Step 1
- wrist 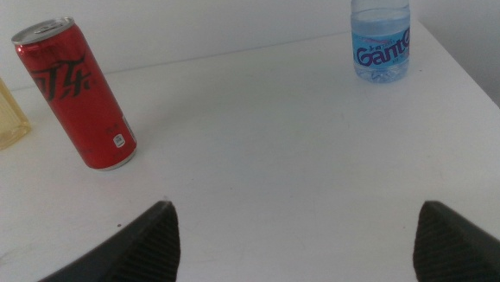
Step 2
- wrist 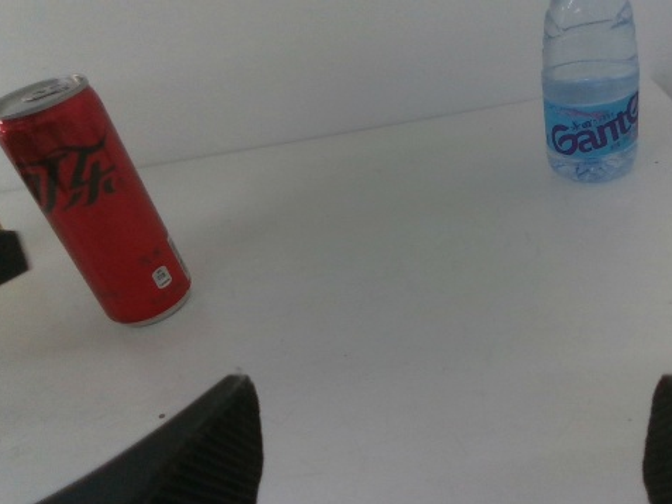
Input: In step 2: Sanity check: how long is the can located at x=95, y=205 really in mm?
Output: 154 millimetres
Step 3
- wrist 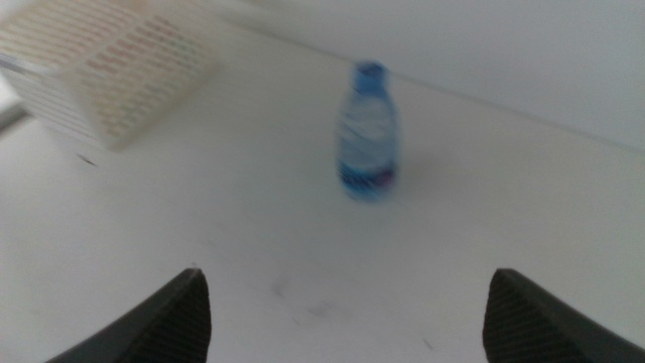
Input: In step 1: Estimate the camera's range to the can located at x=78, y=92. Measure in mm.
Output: 367 millimetres
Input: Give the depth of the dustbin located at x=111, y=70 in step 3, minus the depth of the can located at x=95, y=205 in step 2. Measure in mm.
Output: 197 millimetres
